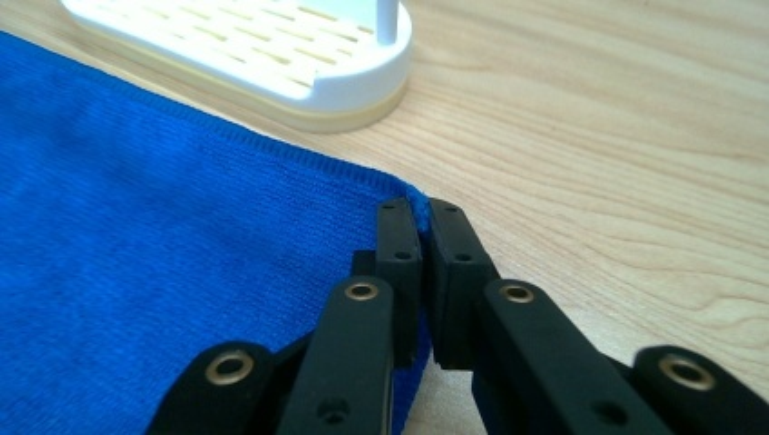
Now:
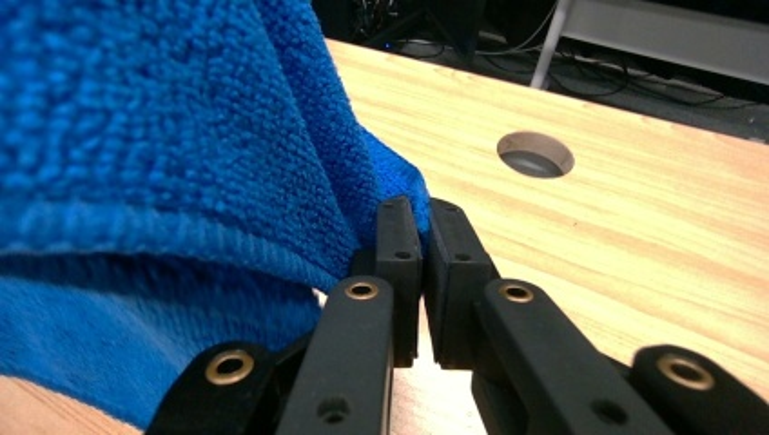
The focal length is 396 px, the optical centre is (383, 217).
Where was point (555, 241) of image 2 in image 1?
[626, 18]
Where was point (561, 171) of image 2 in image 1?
out of view
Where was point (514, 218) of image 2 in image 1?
[582, 0]
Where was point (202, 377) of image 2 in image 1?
on the gripper
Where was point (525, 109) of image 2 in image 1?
out of view
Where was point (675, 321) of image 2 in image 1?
[746, 78]
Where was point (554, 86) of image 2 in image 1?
out of view
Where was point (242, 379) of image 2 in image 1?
on the gripper
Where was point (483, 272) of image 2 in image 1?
on the gripper
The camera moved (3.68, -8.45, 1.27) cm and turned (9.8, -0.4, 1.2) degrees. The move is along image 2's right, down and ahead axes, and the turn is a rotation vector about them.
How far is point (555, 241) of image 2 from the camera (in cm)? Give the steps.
Same point in image 1: (626, 18)
Lens distortion: small
With the camera's turn undone = (626, 18) rotated by (-9.8, 0.4, -1.2) degrees = (610, 92)
Parallax in y = 92 − 241 = -149 px
Pixels from centre = 92 − 217 = -125 px
Depth = (focal length × move down − pixels from centre × move ahead) / parallax = (396 × (-8.45) − (-125) × 1.27) / (-149) = (-3346.2 − (-158.75)) / (-149) = -3187.45 / (-149) = 21.4 cm
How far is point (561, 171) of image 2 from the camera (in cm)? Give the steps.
Same point in image 1: out of view, so can't triangulate
Estimated depth ≈ 26.2 cm
